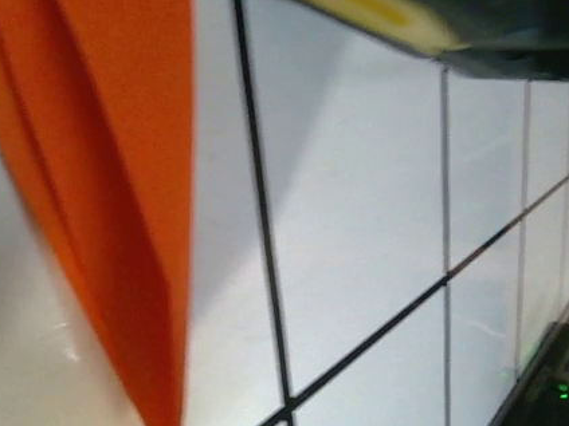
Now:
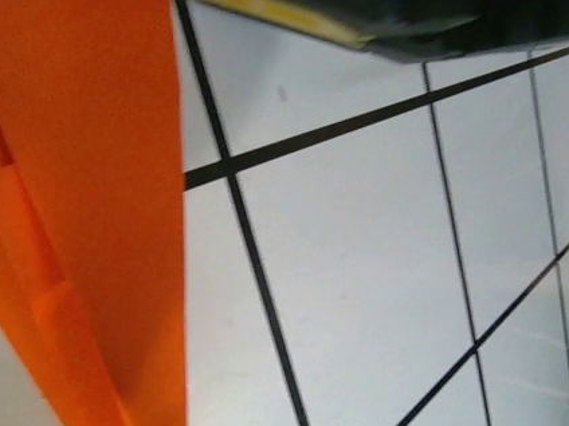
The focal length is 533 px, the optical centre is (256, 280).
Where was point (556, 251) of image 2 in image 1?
[522, 210]
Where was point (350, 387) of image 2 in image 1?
[324, 293]
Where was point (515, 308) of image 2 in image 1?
[482, 257]
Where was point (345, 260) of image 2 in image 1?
[336, 144]
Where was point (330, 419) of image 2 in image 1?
[300, 323]
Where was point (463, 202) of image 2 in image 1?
[453, 126]
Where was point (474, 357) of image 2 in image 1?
[441, 296]
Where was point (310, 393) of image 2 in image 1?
[283, 286]
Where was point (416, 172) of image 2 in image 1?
[416, 73]
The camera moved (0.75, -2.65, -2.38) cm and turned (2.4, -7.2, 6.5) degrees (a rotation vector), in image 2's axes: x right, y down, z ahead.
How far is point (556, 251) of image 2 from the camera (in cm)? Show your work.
In image 1: (522, 210)
Lens distortion: small
Corrected for the turn = (522, 210) rotated by (-2.4, 7.2, -6.5) degrees = (600, 193)
Shift in y = 193 − 251 = -58 px
Pixels from centre = 193 − 280 = -87 px
Depth = (focal length × move down − pixels from centre × move ahead) ÷ shift = (533 × (-2.65) − (-87) × (-2.38)) ÷ (-58) = (-1412.45 − 207.06) ÷ (-58) = -1619.51 ÷ (-58) = 27.9 cm
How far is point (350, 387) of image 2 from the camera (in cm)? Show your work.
In image 1: (324, 293)
Lens distortion: small
Corrected for the turn = (324, 293) rotated by (-2.4, 7.2, -6.5) degrees = (396, 304)
Shift in y = 304 − 387 = -83 px
Pixels from centre = 304 − 280 = 24 px
Depth = (focal length × move down − pixels from centre × move ahead) ÷ shift = (533 × (-2.65) − 24 × (-2.38)) ÷ (-83) = (-1412.45 − (-57.12)) ÷ (-83) = -1355.33 ÷ (-83) = 16.3 cm
